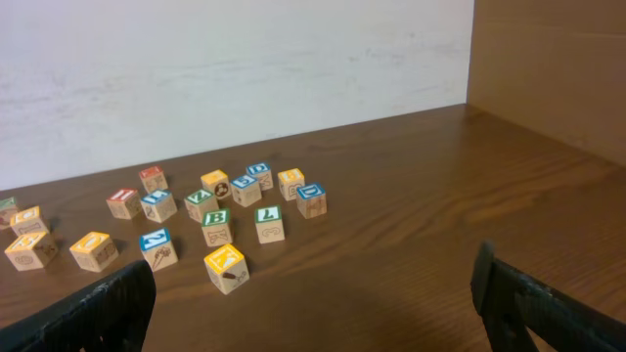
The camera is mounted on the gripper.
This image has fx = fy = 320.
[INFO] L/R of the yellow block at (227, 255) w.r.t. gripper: left
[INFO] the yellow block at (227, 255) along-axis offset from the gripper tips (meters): 0.177
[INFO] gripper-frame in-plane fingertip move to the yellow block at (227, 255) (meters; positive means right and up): -0.082, -0.130
